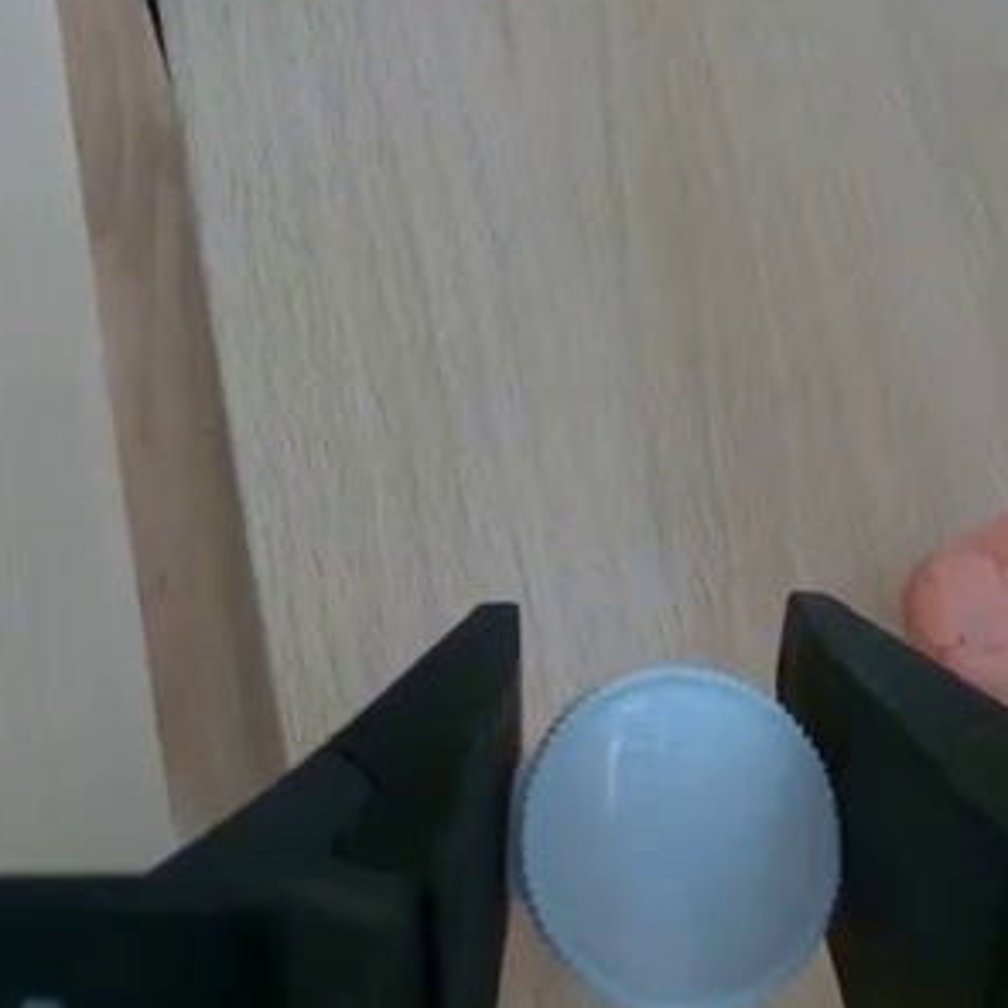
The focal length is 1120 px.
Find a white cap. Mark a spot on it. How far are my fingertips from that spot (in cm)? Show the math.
Where the fingertips would meet: at (646, 650), depth ≈ 10.9 cm
White cap: at (678, 842), depth ≈ 8.4 cm
Forward = object depth − fingertip depth = 8.4 − 10.9 = -2.5 cm
Right of the fingertips ≈ 0.0 cm
Down from the fingertips ≈ 1.0 cm
Distance = √(forward² + right² + down²) = √((-2.5)² + 0.0² + 1.0²) = 2.7 cm
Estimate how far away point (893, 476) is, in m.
0.165
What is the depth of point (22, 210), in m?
0.211
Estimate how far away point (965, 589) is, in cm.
14.7
